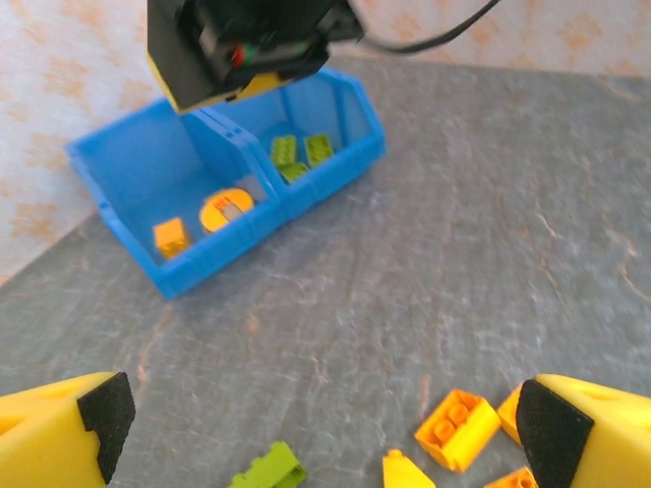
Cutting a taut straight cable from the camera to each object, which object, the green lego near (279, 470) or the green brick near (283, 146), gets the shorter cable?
the green lego
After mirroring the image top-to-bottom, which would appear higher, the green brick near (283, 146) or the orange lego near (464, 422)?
the orange lego
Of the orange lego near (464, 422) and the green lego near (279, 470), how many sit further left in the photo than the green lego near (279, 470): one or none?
none
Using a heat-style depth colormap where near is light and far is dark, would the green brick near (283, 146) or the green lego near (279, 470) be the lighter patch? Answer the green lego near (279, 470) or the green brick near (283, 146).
the green lego
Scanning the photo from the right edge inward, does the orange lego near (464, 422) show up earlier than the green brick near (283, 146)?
yes
